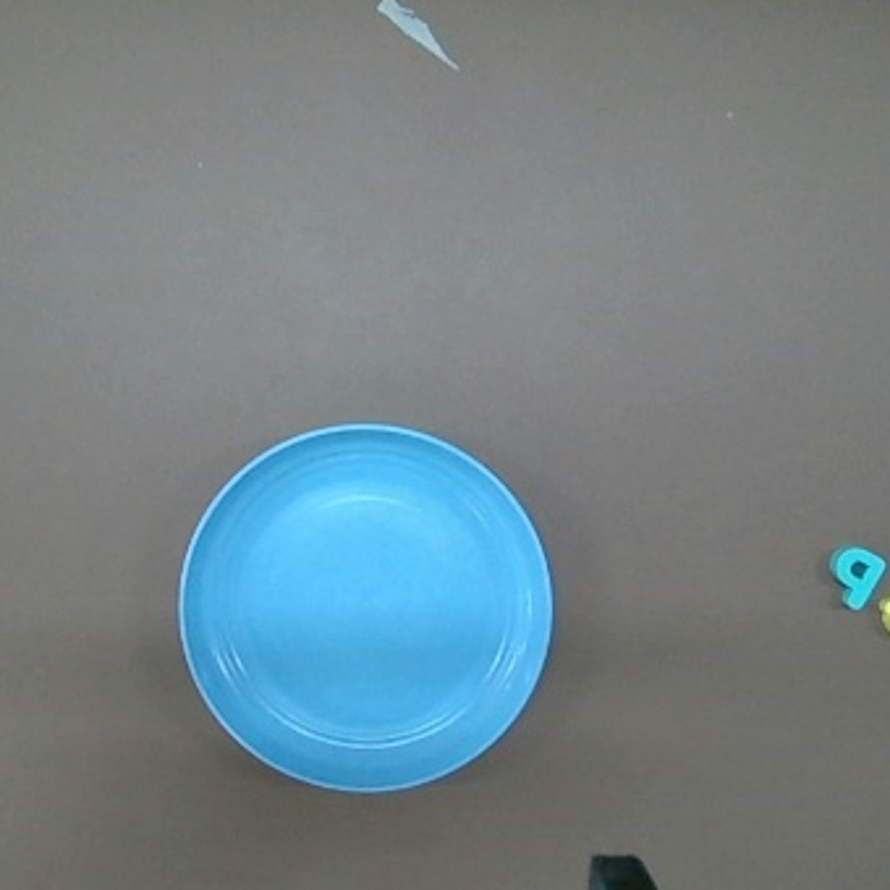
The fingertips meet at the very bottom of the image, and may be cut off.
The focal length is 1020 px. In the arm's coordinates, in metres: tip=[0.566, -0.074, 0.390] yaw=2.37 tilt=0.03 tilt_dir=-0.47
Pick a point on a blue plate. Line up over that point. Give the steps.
Blue plate: at (367, 582)
Spot straight below the gripper: (359, 539)
Offset right in the image ≈ 0.003 m
Offset up in the image ≈ -0.023 m
Image right, in the arm's axes = (cos(yaw), sin(yaw)) = (cos(2.37), sin(2.37)) = (-0.717, 0.697)
Image up, in the arm's axes = (-sin(yaw), cos(yaw)) = (-0.697, -0.717)
Move = offset right × image right + offset up × image up = 0.003 × (-0.717, 0.697) + (-0.023) × (-0.697, -0.717) = (0.014, 0.019) m
New position = tip + move = (0.566, -0.074) + (0.014, 0.019) = (0.580, -0.055) m
Length of the move = √(0.014² + 0.019²) = 0.024 m
Lined up before the move (within 0.02 m)? 0.024 ≥ 0.02, so no
